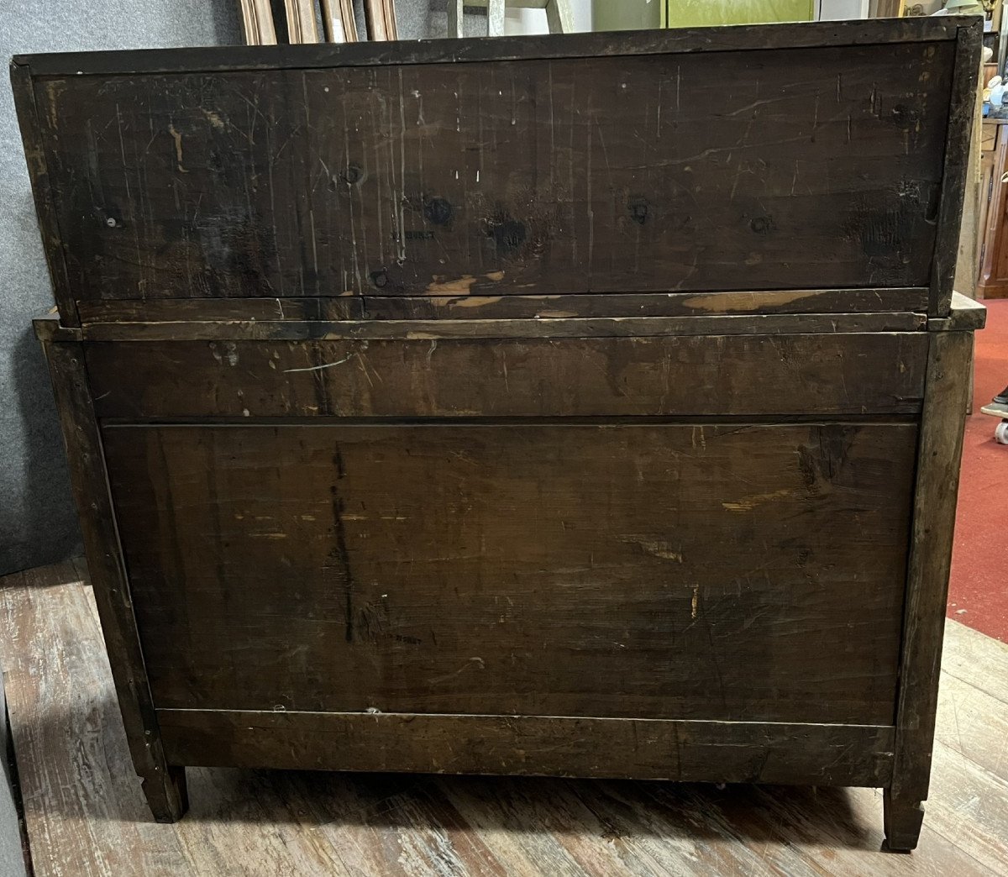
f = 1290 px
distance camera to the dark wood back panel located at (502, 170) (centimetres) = 150
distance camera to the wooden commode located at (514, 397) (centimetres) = 157
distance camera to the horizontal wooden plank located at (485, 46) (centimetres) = 145
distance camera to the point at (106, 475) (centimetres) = 166
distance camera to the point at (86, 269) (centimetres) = 157
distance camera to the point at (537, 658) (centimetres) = 169
